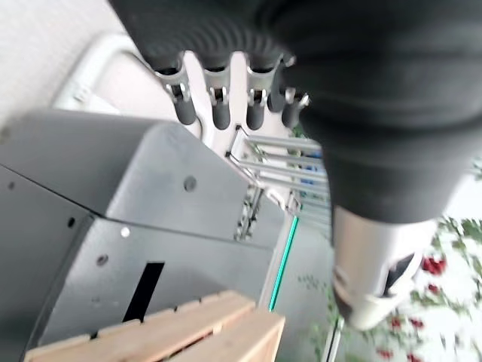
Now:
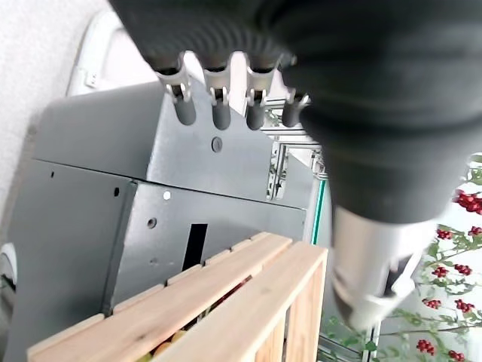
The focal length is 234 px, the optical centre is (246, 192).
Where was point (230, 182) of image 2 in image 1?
[197, 222]
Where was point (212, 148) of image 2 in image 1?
[185, 187]
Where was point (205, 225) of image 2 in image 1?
[162, 265]
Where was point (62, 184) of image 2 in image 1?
[19, 198]
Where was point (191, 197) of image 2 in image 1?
[152, 236]
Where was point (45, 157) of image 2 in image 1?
[11, 165]
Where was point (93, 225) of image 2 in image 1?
[39, 251]
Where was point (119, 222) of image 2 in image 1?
[66, 255]
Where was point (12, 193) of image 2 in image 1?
out of view
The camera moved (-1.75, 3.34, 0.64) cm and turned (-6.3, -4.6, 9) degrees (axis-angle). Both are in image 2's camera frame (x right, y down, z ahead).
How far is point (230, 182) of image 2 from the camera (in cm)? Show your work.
Same point in image 1: (197, 222)
Lens distortion: small
Corrected for the turn = (197, 222) rotated by (6.3, 4.6, -9) degrees = (220, 202)
Parallax in y = 202 − 182 = 20 px
Pixels from centre = 202 − 192 = 10 px
Depth = (focal length × move down − pixels from centre × move ahead) ÷ parallax = (234 × 3.34 − 10 × 0.64) ÷ 20 = (781.56 − 6.4) ÷ 20 = 775.16 ÷ 20 = 38.8 cm
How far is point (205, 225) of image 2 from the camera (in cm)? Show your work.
Same point in image 1: (162, 265)
Lens distortion: small
Corrected for the turn = (162, 265) rotated by (6.3, 4.6, -9) degrees = (194, 246)
Parallax in y = 246 − 225 = 21 px
Pixels from centre = 246 − 192 = 54 px
Depth = (focal length × move down − pixels from centre × move ahead) ÷ parallax = (234 × 3.34 − 54 × 0.64) ÷ 21 = (781.56 − 34.56) ÷ 21 = 747 ÷ 21 = 35.6 cm
